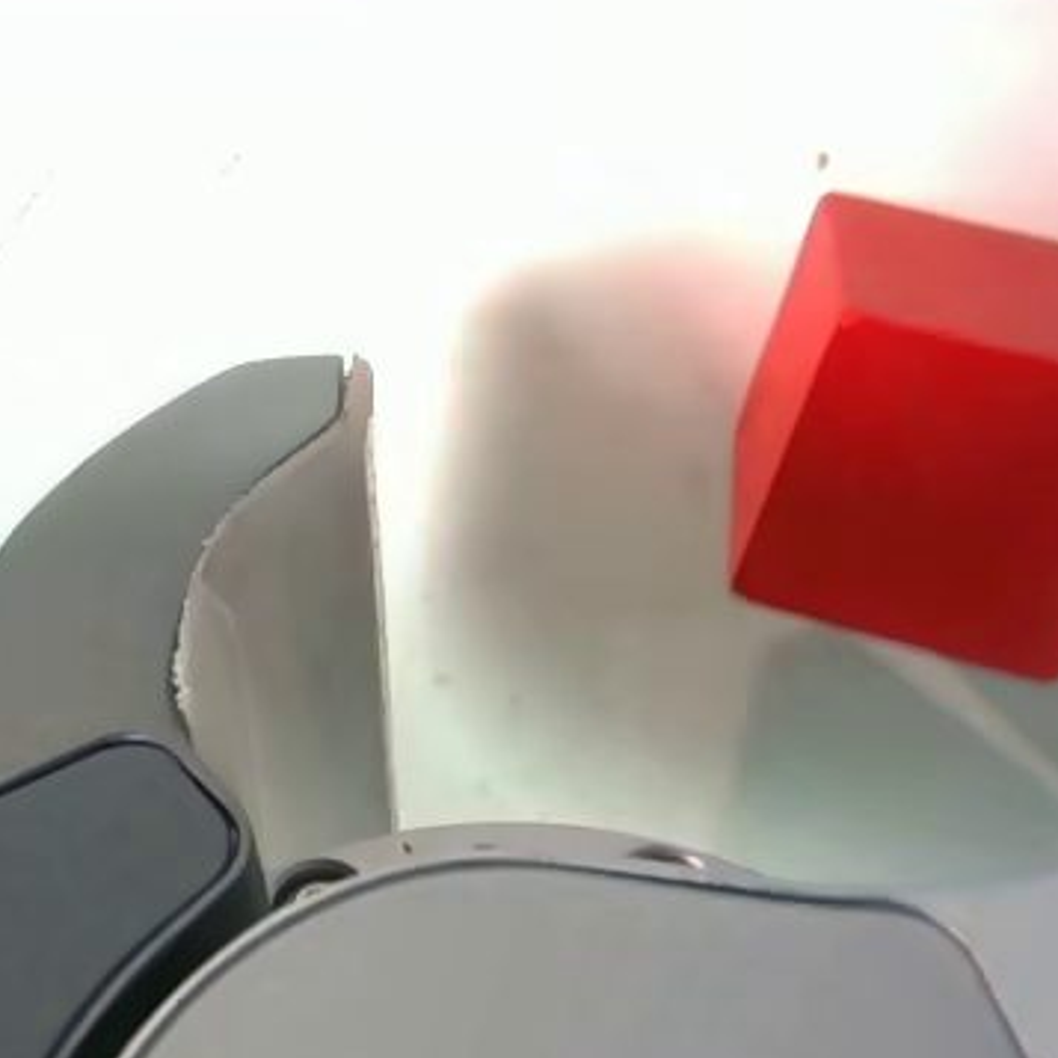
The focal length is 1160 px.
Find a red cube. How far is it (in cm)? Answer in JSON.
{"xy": [982, 410], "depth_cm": 12.2}
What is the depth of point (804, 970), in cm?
5.5
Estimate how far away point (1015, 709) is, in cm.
18.7
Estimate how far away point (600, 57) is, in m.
0.153
